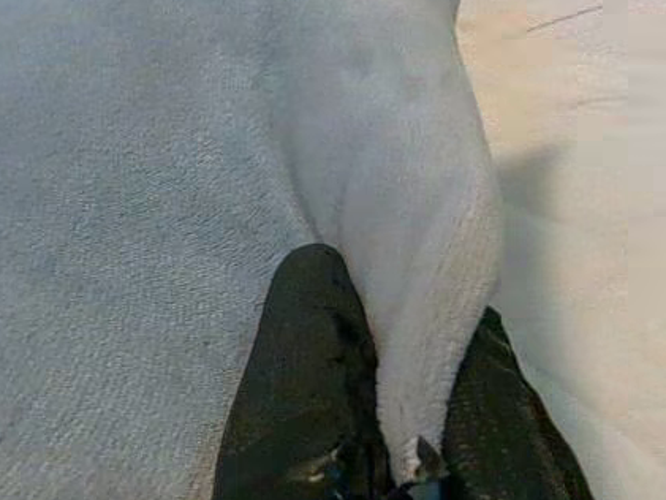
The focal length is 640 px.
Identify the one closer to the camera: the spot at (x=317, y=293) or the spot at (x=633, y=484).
spot at (x=317, y=293)
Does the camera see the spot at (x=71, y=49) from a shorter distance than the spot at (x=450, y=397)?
No.
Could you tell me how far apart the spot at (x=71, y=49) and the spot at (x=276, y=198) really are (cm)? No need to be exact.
5
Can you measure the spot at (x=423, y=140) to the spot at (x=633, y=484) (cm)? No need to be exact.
20
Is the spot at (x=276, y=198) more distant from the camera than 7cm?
Yes.
